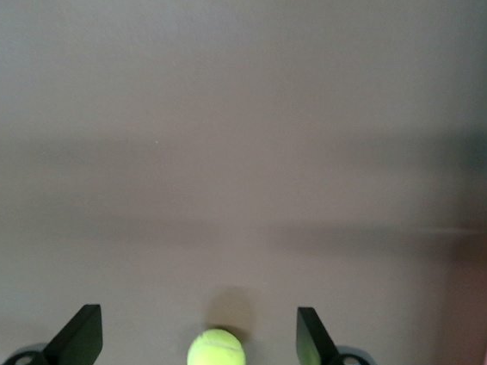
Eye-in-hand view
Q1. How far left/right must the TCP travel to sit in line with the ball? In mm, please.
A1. right: 5

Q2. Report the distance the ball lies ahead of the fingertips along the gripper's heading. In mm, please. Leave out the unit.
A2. 188

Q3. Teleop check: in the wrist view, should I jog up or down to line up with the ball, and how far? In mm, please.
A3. down: 151

